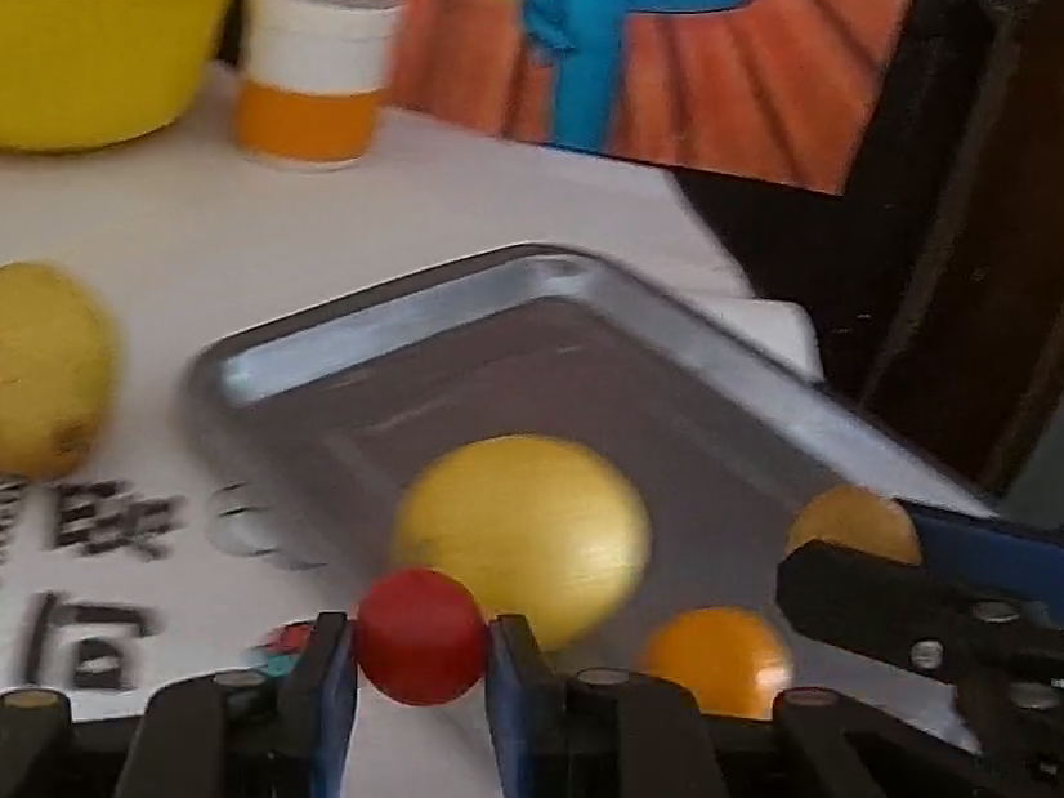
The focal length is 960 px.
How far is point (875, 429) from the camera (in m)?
0.32
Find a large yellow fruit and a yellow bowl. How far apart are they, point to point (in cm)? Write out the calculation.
Large yellow fruit: pixel (537, 526), depth ≈ 21.5 cm
Yellow bowl: pixel (8, 67), depth ≈ 39.6 cm
Offset across the image ≈ 28.6 cm
Depth offset = 39.6 - 21.5 = 18.1 cm
Distance = √(offset across the image² + depth offset²) = √(28.6² + 18.1²) = 33.8 cm
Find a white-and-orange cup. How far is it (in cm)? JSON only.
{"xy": [316, 56], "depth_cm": 45.5}
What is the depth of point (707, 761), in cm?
8.2
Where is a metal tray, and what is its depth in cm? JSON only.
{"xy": [330, 404], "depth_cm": 31.5}
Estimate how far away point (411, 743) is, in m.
0.21
